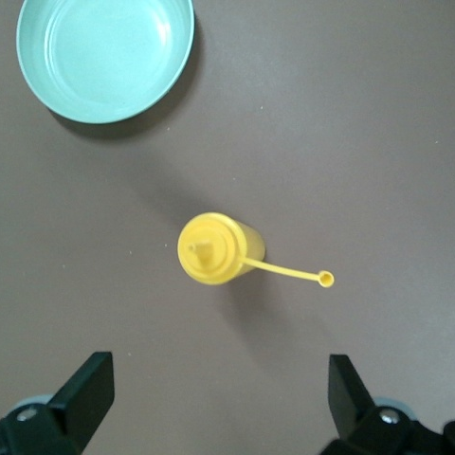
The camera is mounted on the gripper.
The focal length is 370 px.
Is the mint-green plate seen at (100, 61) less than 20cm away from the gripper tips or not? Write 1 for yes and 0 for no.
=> 0
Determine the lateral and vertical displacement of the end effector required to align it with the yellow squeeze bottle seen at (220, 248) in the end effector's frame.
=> left 0.6cm, up 3.9cm
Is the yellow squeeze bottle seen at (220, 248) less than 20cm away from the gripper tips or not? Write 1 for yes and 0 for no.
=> 1
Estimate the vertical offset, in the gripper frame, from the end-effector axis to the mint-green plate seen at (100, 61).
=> up 21.7cm
